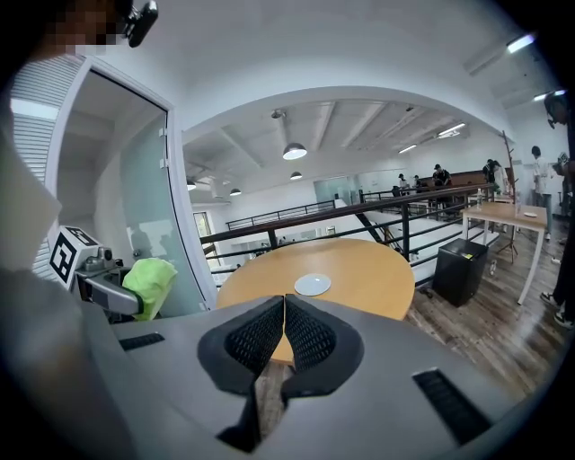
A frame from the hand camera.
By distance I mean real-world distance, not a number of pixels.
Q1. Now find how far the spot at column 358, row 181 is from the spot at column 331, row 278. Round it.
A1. roughly 733 cm

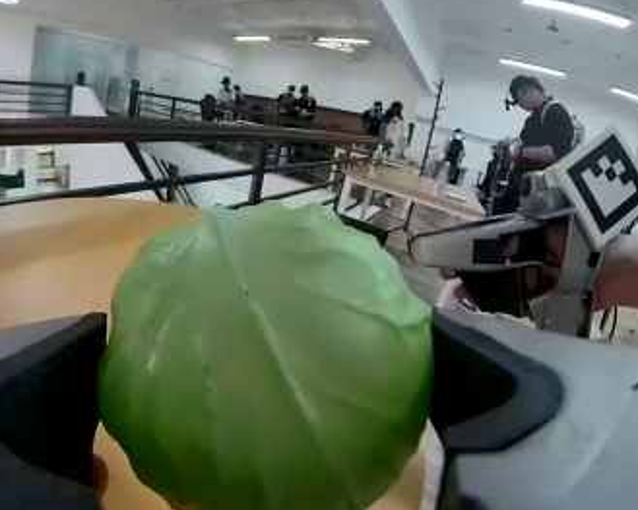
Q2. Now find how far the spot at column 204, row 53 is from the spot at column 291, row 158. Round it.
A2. roughly 419 cm

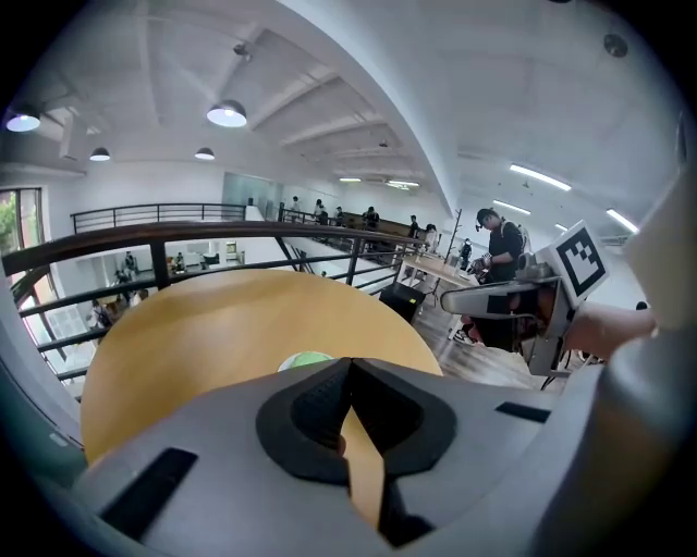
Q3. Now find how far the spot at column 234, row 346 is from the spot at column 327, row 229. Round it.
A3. roughly 95 cm

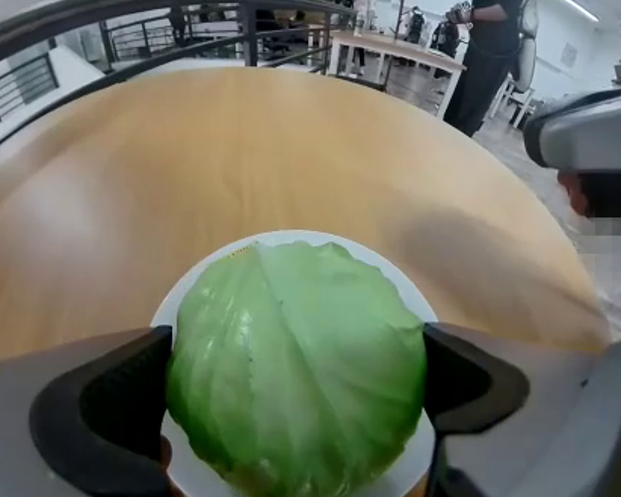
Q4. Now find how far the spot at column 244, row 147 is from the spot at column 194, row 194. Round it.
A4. roughly 8 cm

